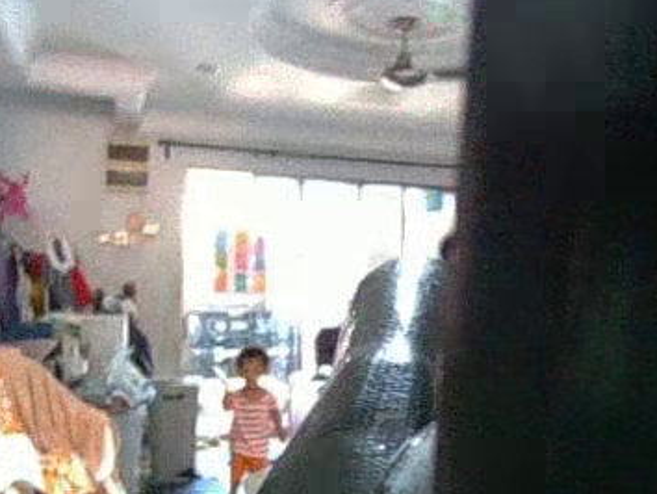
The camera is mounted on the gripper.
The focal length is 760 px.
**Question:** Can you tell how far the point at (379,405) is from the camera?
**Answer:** about 8 cm

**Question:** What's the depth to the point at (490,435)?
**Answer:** about 6 cm

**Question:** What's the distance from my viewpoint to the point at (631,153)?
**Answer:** about 5 cm

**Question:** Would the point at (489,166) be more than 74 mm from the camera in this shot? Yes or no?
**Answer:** no

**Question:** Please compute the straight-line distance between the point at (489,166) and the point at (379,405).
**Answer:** about 3 cm

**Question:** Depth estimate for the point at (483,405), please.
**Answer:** about 6 cm

